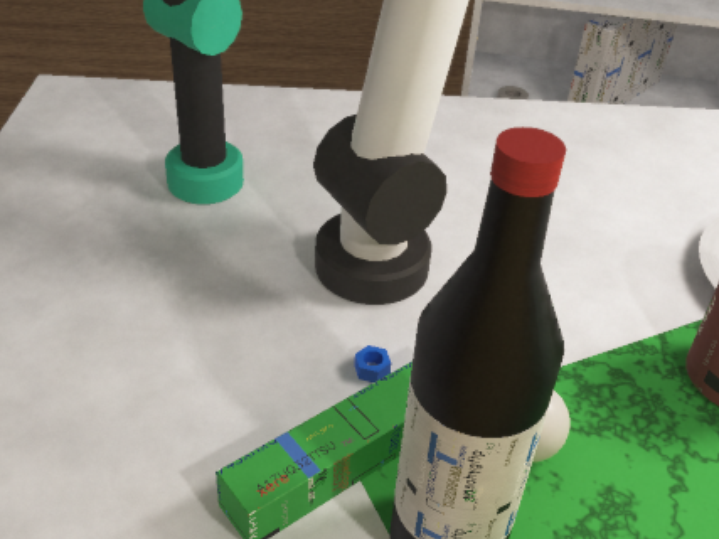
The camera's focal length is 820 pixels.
Q: In terms of distance from the camera, does the bottle located at (482,379) exceed the box located at (315,460)? Answer yes or no.
A: no
Q: What is the Euclidean distance between the box located at (315,460) and point (701,386)?
A: 31.5 centimetres
Q: From where the camera sits, does point (319,479) lie nearer than point (226,61)? Answer yes or no.
A: yes
Q: Point (701,386) or point (201,169): which one is farther away from the camera?
A: point (201,169)
Q: Say how far point (669,91) is from the bottle located at (482,379).
A: 148.9 centimetres
Q: Tell me: point (669,91) or point (32,386), which is nearer the camera?
A: point (32,386)
